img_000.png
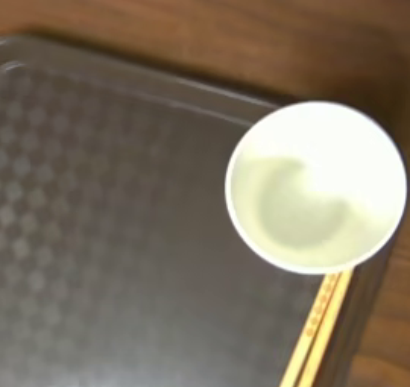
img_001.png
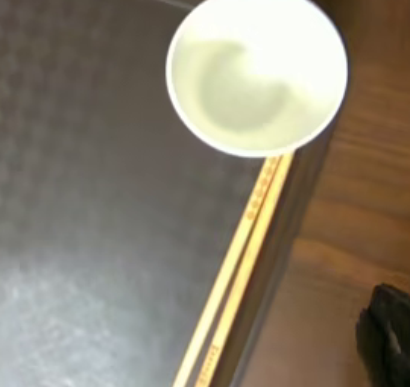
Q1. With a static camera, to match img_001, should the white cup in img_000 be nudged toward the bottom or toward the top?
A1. Toward the top.

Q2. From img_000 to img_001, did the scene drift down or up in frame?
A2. Up.

